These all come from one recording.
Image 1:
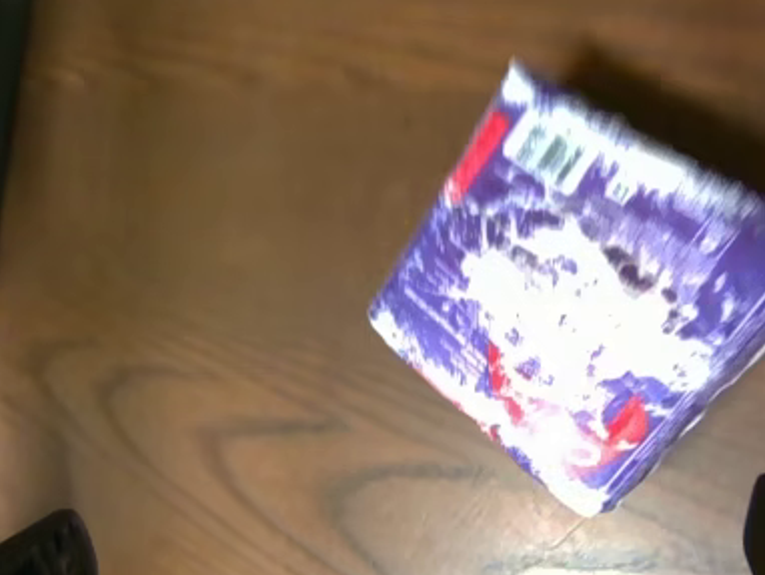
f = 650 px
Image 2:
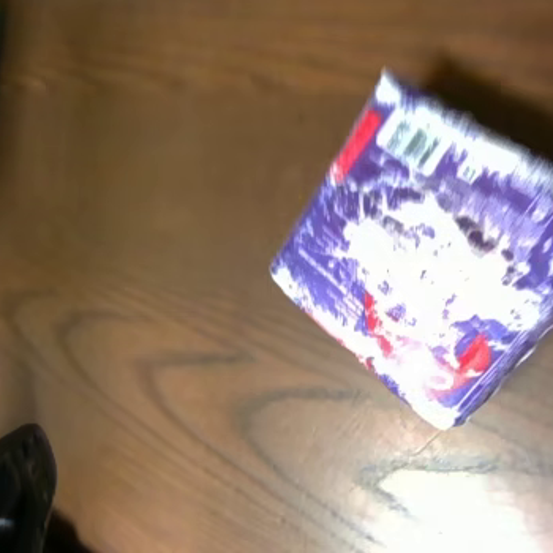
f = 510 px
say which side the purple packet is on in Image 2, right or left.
right
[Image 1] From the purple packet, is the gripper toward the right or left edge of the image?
left
